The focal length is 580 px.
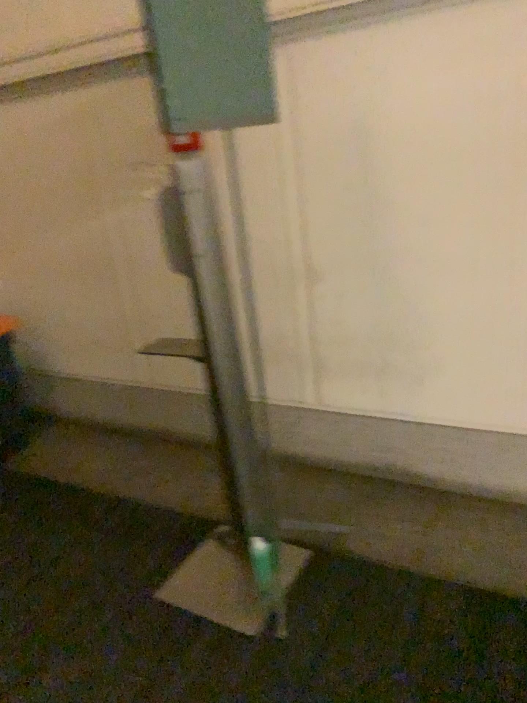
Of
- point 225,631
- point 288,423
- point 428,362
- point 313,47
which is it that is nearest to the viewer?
point 225,631

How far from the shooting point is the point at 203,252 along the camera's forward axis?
1.55m

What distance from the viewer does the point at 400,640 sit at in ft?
5.40

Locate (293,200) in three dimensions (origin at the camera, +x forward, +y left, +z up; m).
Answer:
(2.17, -0.12, 0.54)

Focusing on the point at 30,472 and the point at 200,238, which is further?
the point at 30,472

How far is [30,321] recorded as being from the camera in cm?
325

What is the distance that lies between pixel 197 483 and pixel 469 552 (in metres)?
1.15

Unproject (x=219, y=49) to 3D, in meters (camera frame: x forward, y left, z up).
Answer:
(1.38, 0.10, 0.70)

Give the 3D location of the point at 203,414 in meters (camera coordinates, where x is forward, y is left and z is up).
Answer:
(2.84, 0.29, -0.35)

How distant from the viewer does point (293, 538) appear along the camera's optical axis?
2.01 meters

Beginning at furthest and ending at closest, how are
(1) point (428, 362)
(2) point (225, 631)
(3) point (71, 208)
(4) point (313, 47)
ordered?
1. (3) point (71, 208)
2. (1) point (428, 362)
3. (4) point (313, 47)
4. (2) point (225, 631)

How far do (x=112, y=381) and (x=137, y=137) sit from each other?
1280mm

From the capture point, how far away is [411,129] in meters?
1.87

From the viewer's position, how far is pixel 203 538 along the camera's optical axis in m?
2.17

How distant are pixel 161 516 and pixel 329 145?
1.56 metres

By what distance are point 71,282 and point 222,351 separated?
1600 mm

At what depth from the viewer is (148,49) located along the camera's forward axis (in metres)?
2.22

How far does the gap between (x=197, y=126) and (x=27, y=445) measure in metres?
2.25

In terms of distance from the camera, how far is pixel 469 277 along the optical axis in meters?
1.95

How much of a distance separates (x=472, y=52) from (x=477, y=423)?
1.23 metres

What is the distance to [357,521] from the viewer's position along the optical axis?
2.14 metres

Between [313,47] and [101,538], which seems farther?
[101,538]

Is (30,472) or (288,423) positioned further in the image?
(30,472)
